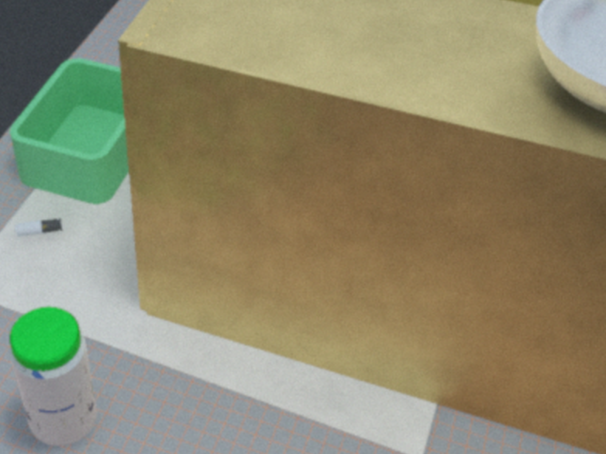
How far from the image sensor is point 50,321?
69.4cm

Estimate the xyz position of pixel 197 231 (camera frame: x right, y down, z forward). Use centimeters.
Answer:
(-9.4, 0.4, 75.7)

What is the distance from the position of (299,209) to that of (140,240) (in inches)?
7.03

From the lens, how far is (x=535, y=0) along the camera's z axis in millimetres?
1206

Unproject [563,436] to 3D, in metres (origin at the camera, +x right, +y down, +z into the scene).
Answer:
(0.235, 0.191, 0.812)

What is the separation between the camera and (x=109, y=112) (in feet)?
3.53

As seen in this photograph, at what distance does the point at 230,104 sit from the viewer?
0.64 meters

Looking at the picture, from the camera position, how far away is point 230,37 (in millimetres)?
647

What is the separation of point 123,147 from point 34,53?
149.5cm

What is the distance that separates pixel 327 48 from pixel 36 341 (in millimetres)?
326

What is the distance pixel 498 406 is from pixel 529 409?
2.7cm

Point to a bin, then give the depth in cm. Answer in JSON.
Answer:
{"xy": [78, 124], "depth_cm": 105.5}

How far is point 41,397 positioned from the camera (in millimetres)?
701

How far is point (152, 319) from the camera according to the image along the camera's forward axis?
86.9 centimetres

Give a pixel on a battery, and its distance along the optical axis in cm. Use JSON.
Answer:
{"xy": [37, 227], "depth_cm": 92.2}

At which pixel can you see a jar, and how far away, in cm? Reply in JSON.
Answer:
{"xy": [53, 375], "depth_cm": 68.2}

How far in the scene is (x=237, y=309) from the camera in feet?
2.69
